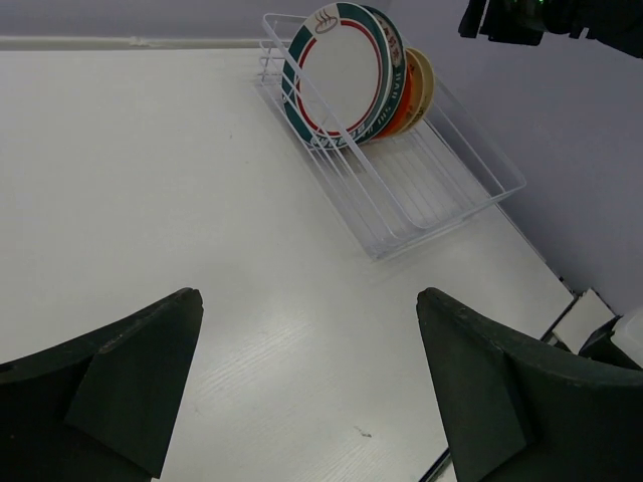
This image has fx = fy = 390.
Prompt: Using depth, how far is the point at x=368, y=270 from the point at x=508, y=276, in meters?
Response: 0.290 m

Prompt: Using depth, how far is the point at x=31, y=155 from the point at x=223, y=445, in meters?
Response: 0.373 m

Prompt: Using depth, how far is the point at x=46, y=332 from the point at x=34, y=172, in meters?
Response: 0.186 m

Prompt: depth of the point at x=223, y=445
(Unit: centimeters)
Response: I'd estimate 36.0 cm.

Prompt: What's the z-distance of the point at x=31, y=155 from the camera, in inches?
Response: 16.9 in.

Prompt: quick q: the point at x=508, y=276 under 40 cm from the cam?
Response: No

